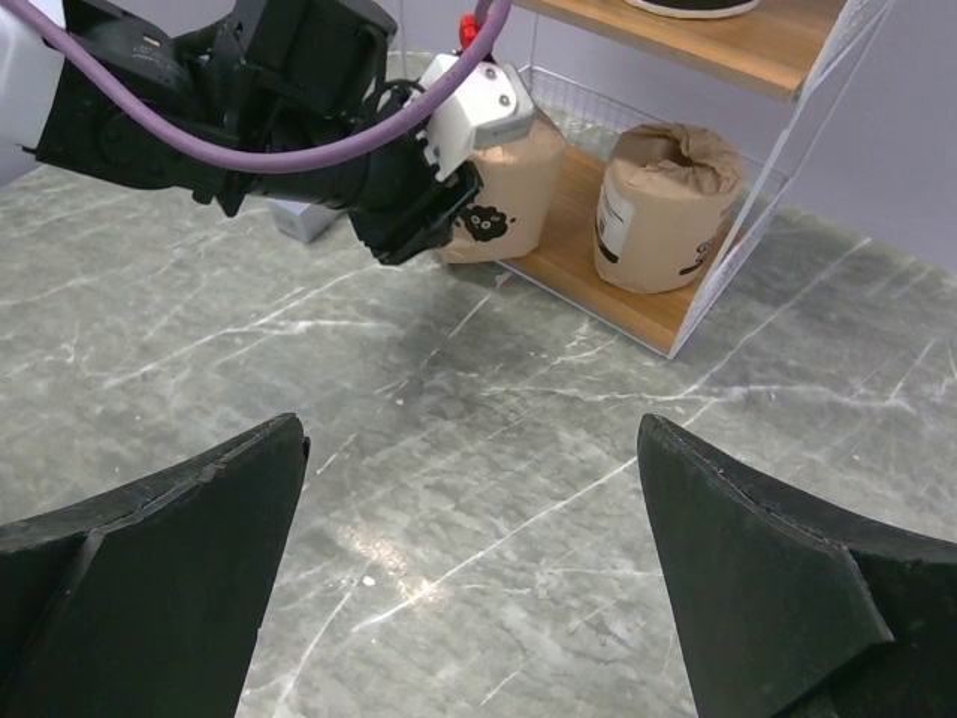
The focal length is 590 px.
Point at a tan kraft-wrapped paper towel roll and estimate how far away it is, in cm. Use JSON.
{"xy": [673, 178], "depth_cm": 45.2}
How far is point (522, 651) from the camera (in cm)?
37.8
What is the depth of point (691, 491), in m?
0.108
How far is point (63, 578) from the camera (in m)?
0.067
